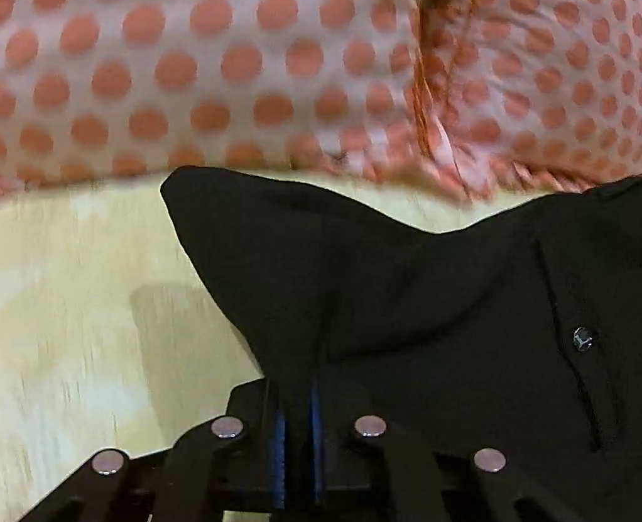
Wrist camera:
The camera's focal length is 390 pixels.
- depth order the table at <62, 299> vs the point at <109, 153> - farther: point at <109, 153>
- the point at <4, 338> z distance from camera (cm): 17.1
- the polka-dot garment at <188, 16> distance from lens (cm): 19.8
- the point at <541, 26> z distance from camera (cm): 25.9
